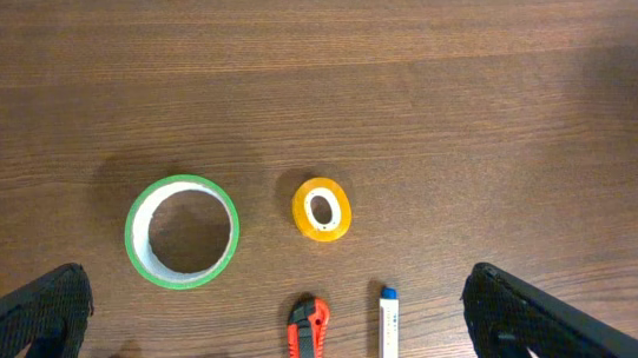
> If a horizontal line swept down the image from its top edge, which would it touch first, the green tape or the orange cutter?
the green tape
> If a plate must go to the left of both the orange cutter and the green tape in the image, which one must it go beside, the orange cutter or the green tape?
the green tape
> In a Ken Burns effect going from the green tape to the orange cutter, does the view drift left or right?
right
